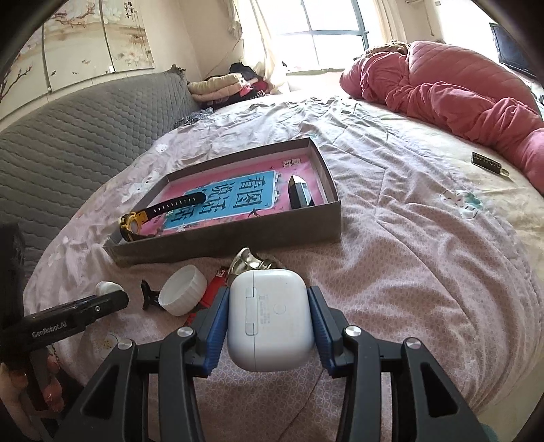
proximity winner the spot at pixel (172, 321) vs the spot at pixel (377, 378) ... The spot at pixel (377, 378)
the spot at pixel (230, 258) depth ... 0.20 meters
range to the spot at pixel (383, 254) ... 0.15 meters
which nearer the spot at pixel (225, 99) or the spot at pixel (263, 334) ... The spot at pixel (263, 334)
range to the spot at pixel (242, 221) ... 0.18 meters
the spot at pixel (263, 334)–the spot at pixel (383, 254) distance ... 0.12 meters
